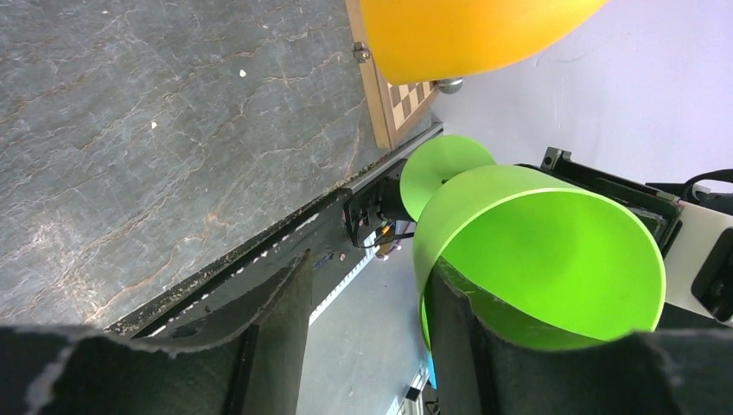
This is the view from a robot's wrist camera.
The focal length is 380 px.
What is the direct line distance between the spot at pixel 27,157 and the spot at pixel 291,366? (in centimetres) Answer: Around 21.6cm.
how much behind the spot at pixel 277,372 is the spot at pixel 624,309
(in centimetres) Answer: Around 5.2cm.
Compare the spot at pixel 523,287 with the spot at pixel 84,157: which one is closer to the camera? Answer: The spot at pixel 523,287.
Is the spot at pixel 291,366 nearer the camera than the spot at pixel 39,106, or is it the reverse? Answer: The spot at pixel 291,366.
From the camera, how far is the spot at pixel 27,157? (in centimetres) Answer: Around 21.0cm.
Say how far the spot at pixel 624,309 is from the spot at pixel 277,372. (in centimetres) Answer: Around 12.9cm.
